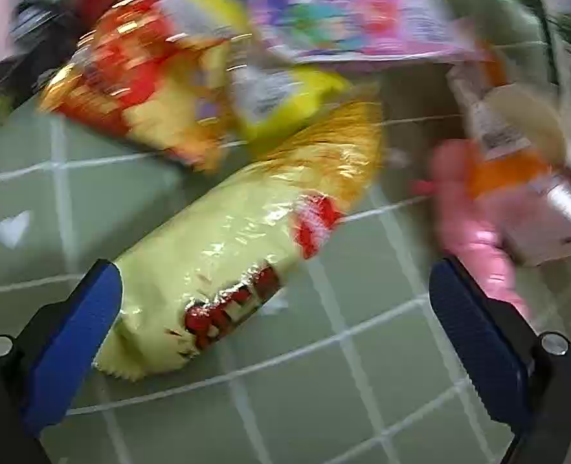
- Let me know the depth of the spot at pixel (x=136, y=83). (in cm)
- about 14.5 cm
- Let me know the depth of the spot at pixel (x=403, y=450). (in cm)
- about 14.1 cm
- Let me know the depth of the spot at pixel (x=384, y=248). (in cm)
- about 17.9 cm
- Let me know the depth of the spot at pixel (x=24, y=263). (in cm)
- about 12.1 cm
